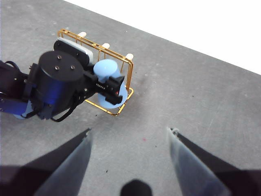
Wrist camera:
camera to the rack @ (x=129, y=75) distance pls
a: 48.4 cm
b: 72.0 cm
a
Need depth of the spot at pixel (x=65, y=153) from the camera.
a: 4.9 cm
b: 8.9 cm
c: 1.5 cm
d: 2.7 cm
b
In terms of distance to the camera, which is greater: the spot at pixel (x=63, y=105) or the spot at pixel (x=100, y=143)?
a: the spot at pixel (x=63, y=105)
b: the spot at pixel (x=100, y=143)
b
